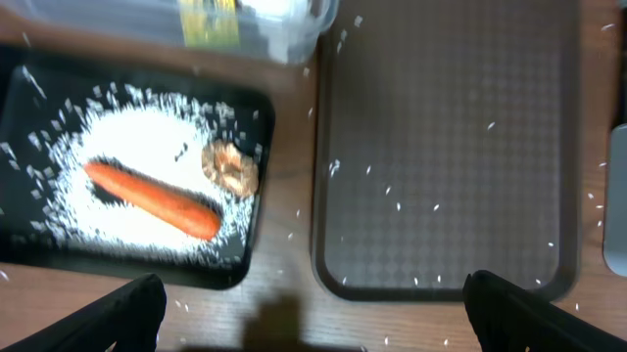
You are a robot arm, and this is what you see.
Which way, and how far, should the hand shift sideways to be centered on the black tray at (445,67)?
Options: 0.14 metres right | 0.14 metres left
0.14 metres right
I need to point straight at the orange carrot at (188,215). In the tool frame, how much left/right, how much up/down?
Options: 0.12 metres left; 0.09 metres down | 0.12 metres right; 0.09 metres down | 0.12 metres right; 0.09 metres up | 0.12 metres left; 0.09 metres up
0.12 metres left; 0.09 metres down
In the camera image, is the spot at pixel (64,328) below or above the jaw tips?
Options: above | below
below
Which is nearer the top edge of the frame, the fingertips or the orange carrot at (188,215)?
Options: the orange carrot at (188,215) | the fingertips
the orange carrot at (188,215)
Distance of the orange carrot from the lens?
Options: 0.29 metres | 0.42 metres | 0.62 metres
0.29 metres
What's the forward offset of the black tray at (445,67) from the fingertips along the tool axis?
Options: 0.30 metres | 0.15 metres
0.30 metres
